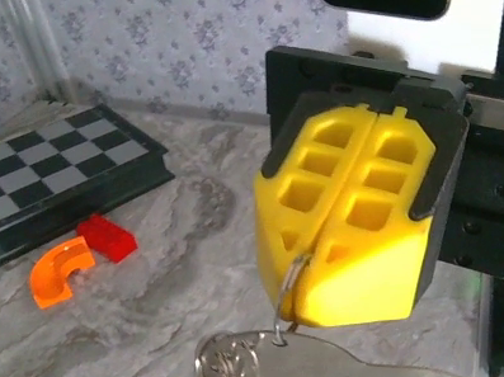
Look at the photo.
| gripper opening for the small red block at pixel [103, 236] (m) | 0.034 |
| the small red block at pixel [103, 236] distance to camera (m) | 0.532 |
